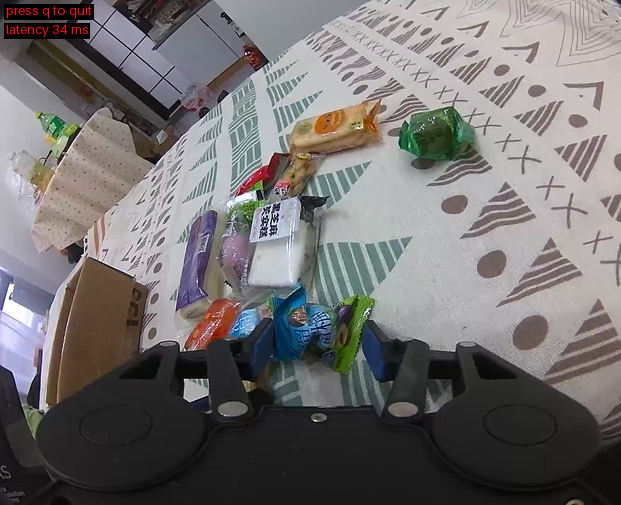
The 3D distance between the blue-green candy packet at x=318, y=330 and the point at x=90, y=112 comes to 3397 millimeters.
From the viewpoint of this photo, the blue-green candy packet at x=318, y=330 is 152 millimeters away.
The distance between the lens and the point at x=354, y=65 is 306 millimeters.
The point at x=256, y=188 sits 258 millimeters from the camera.
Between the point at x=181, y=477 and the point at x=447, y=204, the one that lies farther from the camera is the point at x=447, y=204.
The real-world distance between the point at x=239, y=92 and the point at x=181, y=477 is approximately 599 millimeters.
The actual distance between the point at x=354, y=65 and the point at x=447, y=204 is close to 254 millimeters.
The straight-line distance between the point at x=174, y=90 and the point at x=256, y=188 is 3289 millimeters.
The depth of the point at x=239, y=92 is 494 millimeters.
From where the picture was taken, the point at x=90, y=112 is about 2032 millimeters away.
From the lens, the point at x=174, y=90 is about 2554 millimeters away.
